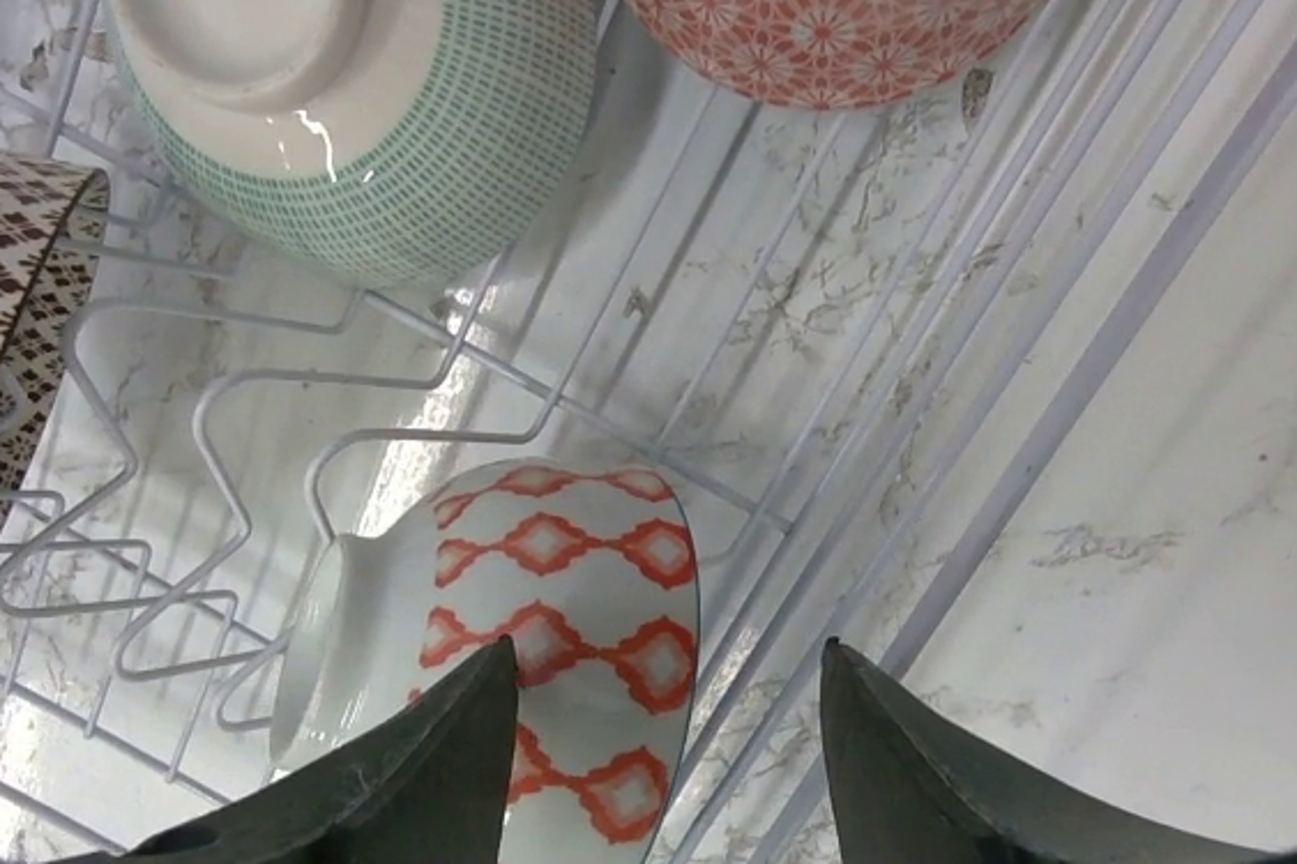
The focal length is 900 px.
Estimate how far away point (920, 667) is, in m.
0.27
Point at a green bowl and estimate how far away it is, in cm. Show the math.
Position in the image: (385, 125)
Edge pixels: (153, 137), (581, 137)
Apparent span = 581 - 153 = 428 px
True span: about 9.3 cm
Distance = focal length * true span / apparent span = 900 * 9.3 / 428 = 19.6 cm
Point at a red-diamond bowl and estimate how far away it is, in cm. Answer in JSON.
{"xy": [579, 611], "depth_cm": 16.1}
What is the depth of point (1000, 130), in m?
0.23
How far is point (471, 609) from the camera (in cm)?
16.2
